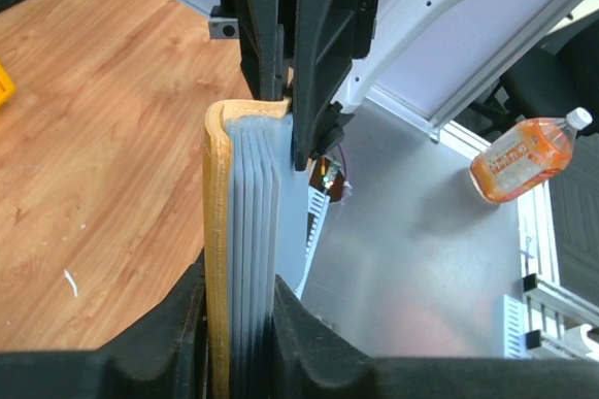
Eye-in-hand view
<question>distance left right from fingers to the mustard cover located at x=214, y=192?</question>
<answer>left by 5 mm</answer>
<question>The mustard cover located at x=214, y=192 — depth?
A. 97 mm
B. 463 mm
C. 212 mm
D. 44 mm</question>
<answer>A. 97 mm</answer>
